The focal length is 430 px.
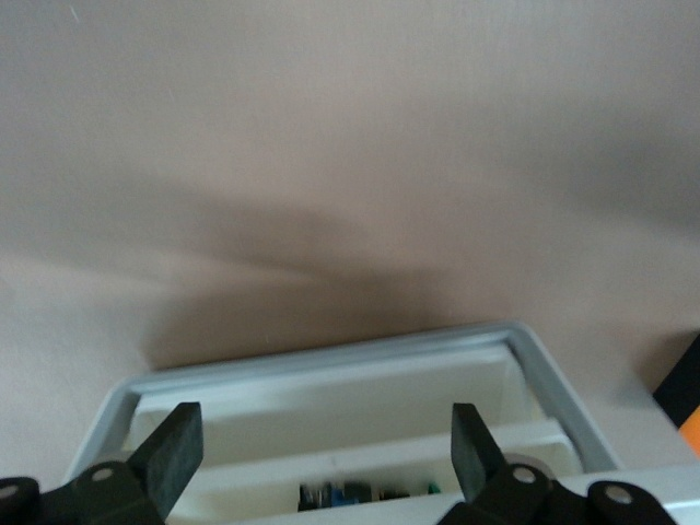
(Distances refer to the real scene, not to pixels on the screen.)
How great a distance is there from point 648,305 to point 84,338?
38.0cm

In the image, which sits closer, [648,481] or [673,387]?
[648,481]

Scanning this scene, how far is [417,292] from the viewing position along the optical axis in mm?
271

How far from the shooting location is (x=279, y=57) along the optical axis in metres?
0.196

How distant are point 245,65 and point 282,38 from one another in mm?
21

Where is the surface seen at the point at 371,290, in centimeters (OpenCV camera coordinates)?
(1.1, 1.5, 26.9)

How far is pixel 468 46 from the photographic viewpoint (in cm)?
19.6

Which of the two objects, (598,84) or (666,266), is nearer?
(598,84)

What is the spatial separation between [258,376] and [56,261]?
14.0cm

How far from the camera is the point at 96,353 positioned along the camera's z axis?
0.944 ft

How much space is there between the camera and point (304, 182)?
9.01 inches

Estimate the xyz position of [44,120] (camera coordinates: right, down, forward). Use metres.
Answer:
(-0.151, -0.072, 0.206)

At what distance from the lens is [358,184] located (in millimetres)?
230

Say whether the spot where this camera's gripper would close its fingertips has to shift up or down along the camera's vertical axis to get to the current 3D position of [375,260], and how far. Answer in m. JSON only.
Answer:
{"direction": "up", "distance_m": 0.066}

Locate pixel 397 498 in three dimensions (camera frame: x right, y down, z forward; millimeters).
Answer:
(24, 126, 231)

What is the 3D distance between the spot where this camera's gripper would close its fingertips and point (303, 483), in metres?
0.076

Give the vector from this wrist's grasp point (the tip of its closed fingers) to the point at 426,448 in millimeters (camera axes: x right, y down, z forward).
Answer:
(48, 32, 54)

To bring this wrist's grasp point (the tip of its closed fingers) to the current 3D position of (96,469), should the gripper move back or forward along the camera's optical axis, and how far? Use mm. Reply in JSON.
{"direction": "back", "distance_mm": 56}

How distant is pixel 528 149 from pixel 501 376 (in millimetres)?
145

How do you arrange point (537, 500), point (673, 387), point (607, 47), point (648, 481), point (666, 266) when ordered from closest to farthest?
point (537, 500) < point (648, 481) < point (607, 47) < point (666, 266) < point (673, 387)

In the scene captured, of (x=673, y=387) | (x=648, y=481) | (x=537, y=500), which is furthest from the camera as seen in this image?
(x=673, y=387)

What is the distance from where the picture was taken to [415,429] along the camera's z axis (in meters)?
0.290

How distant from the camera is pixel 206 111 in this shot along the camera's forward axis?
0.207 m

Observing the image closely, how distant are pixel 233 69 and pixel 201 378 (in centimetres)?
19.6

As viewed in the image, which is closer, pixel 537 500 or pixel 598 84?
pixel 537 500

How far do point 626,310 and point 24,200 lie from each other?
37.5 cm

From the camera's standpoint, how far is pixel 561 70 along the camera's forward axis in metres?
0.203
